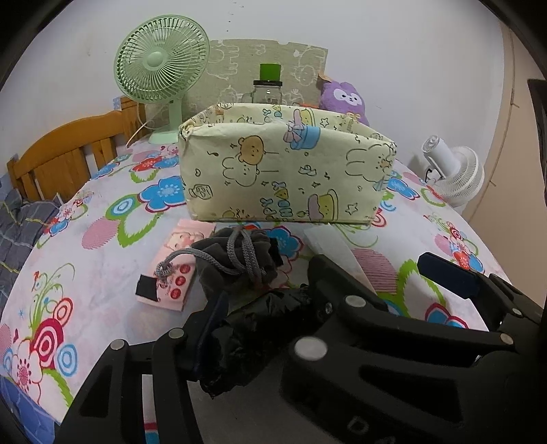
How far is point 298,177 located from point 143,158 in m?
0.348

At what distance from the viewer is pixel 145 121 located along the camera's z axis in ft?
1.649

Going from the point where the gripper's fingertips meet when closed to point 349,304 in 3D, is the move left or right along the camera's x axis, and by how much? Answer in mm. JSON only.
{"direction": "right", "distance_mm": 24}

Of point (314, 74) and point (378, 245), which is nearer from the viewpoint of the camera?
point (378, 245)

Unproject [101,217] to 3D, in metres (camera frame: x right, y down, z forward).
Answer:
(-0.224, -0.027, 0.200)

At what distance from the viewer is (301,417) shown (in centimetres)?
8.6

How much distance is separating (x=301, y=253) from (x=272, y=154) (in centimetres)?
8.6

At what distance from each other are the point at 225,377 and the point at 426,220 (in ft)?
1.009

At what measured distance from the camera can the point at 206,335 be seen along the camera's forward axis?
0.246ft

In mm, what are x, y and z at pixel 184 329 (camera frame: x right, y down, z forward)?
(-39, 38, 78)

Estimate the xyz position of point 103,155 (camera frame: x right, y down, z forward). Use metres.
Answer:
(-0.599, -0.291, 0.504)

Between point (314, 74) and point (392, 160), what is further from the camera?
point (314, 74)

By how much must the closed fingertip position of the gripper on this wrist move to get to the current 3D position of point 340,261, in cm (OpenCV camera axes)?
(5.0, -1.7, 2.5)

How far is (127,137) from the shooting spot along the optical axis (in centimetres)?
48.3

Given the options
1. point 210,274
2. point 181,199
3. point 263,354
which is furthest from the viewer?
point 181,199

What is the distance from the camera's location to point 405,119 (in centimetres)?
59.7

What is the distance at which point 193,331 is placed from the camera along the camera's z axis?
0.076 m

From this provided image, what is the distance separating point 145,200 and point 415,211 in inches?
14.75

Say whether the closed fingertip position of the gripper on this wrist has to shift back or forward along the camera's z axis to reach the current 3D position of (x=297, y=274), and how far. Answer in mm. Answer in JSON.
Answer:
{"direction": "forward", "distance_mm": 35}

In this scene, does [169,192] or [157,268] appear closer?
[157,268]

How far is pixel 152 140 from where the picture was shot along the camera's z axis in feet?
1.377

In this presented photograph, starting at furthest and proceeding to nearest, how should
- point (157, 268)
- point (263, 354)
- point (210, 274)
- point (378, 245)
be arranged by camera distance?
point (378, 245)
point (157, 268)
point (210, 274)
point (263, 354)

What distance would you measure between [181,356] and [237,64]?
0.675m

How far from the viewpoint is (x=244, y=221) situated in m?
0.209

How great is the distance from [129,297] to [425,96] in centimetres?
100.9

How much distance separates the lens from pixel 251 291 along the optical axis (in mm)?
146

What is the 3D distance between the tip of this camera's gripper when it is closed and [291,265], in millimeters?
45
